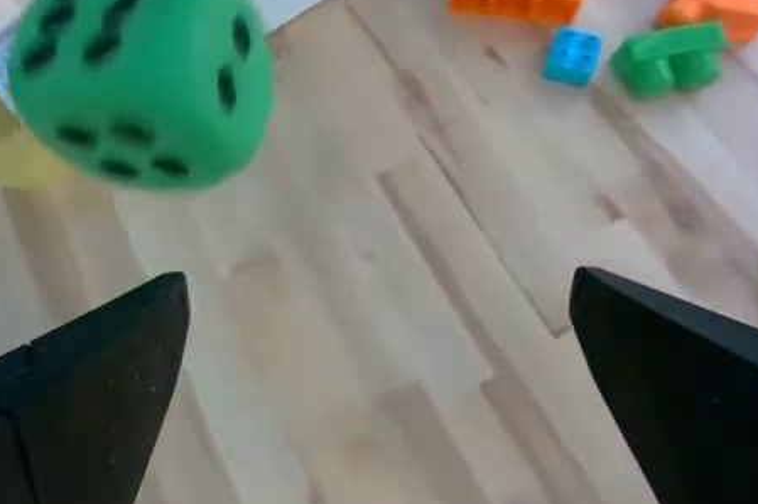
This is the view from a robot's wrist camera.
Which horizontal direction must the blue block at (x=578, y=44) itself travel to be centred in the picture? left
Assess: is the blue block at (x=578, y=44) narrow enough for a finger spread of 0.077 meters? yes
